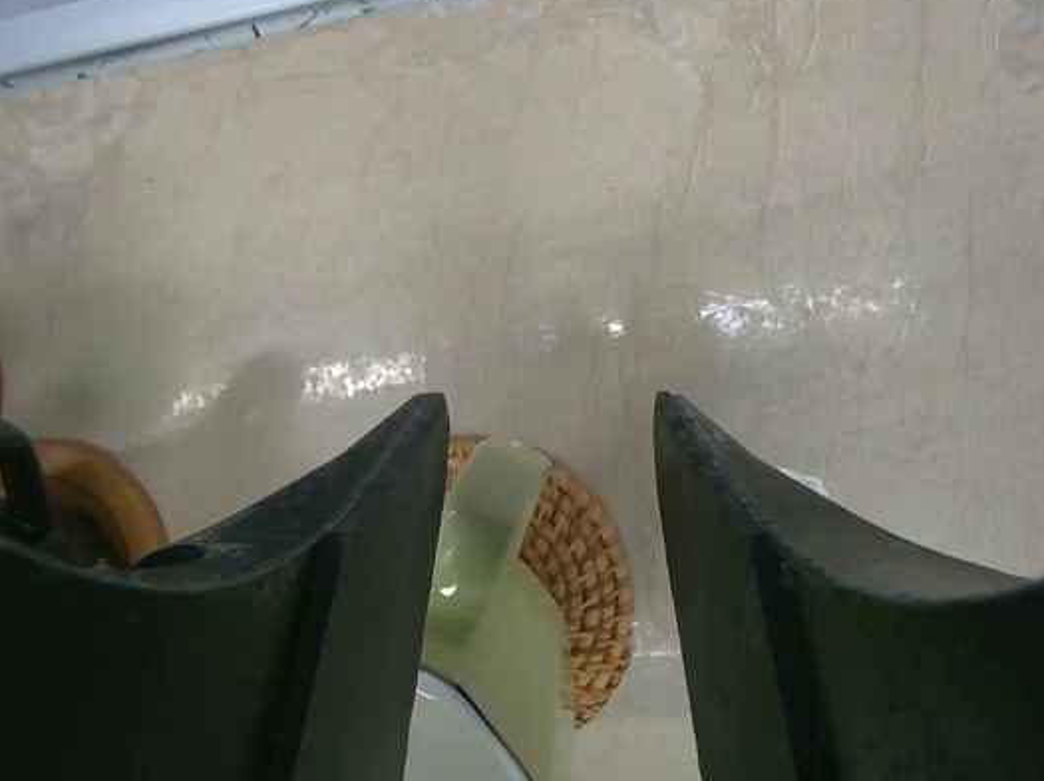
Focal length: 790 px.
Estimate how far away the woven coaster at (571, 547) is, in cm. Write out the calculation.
Real size: about 7.1 cm
Edges: (549, 477), (614, 686)
Size in the image = sqrt((614 - 549)^2 + (686 - 477)^2) = 219 px
Distance = focal length * real size / size in the image = 790 * 7.1 / 219 = 25.6 cm
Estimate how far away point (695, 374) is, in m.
0.25
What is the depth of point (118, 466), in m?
0.27
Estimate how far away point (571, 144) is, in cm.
25.6
